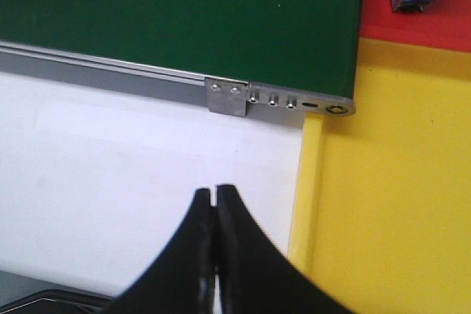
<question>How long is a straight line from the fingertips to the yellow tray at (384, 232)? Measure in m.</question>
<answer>0.245 m away.</answer>
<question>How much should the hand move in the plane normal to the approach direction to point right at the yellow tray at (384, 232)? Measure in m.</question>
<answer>Move the gripper 0.132 m to the right and 0.129 m down.</answer>
